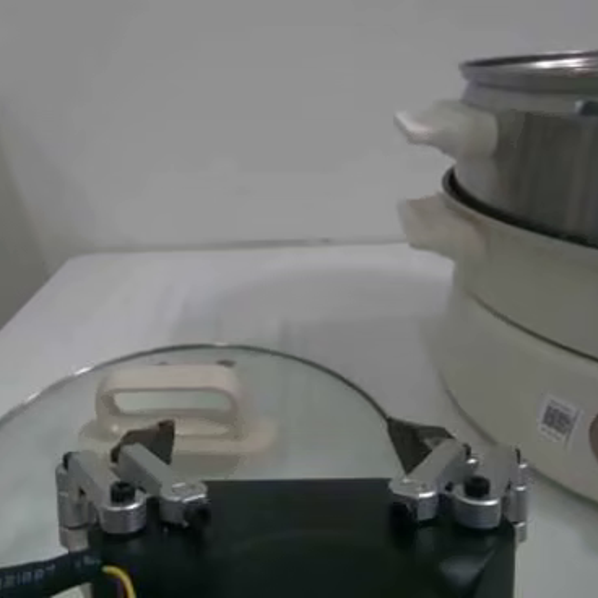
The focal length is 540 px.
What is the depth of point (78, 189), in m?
0.675
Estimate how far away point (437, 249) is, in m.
0.311
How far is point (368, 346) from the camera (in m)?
0.457
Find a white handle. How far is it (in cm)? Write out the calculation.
Pixel: (439, 231)
Endpoints: (406, 236), (472, 223)
Size in pixels = √((472 - 406)² + (236 - 223)²) = 67 px
Actual size ≈ 3.8 cm
Distance from the camera = focal length · actual size / size in pixels = 540 · 3.8 / 67 = 30.6 cm
